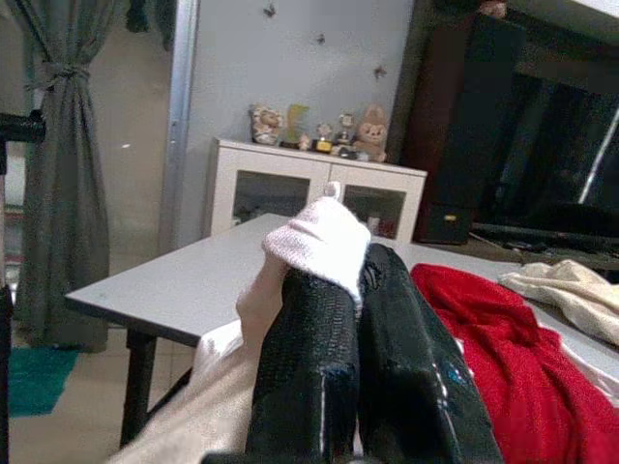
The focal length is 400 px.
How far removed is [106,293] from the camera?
19.58 inches

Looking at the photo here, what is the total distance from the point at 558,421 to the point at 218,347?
1.079 ft

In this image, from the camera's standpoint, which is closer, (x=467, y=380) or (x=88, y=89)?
(x=467, y=380)

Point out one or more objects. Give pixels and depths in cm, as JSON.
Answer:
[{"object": "white cloth", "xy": [324, 240], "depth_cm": 7.6}]

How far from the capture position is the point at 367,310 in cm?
7.0

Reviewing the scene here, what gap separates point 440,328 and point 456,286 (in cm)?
51.6

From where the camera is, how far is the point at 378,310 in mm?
68

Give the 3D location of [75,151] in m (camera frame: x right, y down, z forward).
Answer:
(-0.803, -0.281, 1.321)

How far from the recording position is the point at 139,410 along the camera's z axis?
569 mm

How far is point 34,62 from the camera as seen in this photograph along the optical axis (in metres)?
1.26

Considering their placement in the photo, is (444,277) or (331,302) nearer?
(331,302)

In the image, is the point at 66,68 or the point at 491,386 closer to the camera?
the point at 491,386

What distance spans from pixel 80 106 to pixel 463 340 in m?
1.39

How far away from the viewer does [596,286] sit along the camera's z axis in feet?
2.35

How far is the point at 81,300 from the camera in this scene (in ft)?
1.53

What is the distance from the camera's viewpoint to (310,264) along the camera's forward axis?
0.07 meters

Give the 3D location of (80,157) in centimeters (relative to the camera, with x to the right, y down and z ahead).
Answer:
(-78.9, -26.2, 132.5)

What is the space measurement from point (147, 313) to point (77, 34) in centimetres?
122.1
